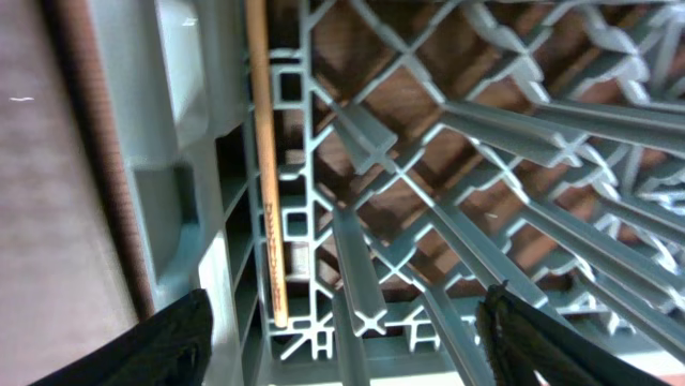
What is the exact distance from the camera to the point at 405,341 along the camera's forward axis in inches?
8.94

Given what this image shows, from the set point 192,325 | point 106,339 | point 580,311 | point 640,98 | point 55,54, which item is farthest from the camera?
point 580,311

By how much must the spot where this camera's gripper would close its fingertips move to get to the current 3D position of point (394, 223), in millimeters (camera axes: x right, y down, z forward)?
(32, -17, 104)

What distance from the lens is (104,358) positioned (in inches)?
2.37

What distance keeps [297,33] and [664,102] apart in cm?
19.1

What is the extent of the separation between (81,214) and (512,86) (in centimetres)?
23.4

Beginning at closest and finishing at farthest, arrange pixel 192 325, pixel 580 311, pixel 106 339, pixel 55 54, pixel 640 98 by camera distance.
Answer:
pixel 192 325 → pixel 55 54 → pixel 640 98 → pixel 106 339 → pixel 580 311

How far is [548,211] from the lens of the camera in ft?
0.618

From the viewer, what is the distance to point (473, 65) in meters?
0.175

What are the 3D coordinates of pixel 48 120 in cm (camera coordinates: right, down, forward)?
(-13.8, -3.4, 16.3)

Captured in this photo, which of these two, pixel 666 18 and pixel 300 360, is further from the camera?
pixel 300 360

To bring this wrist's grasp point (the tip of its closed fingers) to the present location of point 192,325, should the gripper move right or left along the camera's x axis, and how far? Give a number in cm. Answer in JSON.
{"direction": "left", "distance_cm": 3.6}

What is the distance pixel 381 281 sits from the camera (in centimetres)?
20.5

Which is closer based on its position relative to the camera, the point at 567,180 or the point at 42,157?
the point at 42,157

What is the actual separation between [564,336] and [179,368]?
83mm

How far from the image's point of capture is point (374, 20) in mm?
156

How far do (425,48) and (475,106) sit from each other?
0.037 metres

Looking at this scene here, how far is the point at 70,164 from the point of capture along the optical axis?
6.72 inches

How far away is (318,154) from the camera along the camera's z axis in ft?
0.584

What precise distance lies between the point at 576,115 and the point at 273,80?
14.6 centimetres

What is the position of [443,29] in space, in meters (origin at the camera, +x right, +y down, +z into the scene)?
(0.050, -0.078, 0.166)

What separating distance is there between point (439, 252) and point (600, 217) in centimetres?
9.8

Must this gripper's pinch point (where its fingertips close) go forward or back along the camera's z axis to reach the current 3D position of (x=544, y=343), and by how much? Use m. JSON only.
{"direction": "back", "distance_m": 0.027}

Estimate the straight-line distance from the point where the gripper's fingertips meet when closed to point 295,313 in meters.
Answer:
0.119

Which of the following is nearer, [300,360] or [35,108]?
[35,108]

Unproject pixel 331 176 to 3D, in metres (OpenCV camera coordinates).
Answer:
(-0.004, -0.008, 0.183)

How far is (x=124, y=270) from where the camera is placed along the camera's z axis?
0.635 feet
